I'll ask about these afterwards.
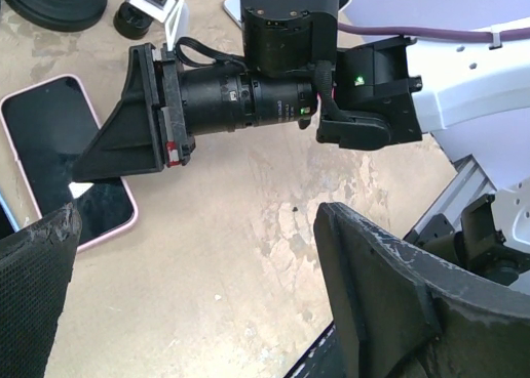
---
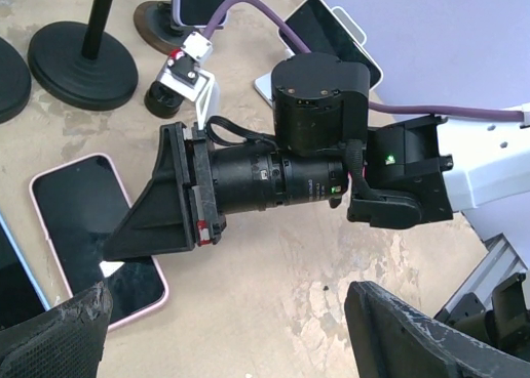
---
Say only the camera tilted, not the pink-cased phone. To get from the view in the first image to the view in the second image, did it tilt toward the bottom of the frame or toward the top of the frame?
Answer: toward the top of the frame
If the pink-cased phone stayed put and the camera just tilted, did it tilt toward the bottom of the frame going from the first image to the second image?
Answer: no
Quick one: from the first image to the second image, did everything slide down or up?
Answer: down
